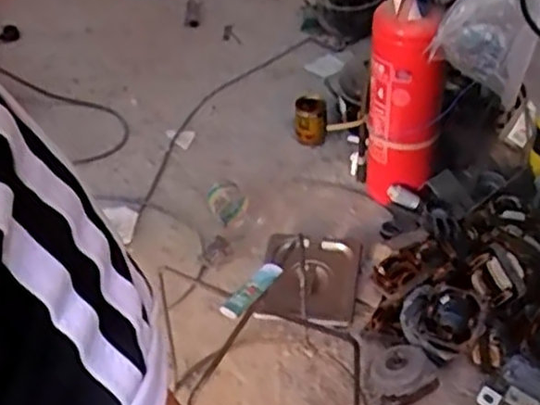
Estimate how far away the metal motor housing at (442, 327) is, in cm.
98.5
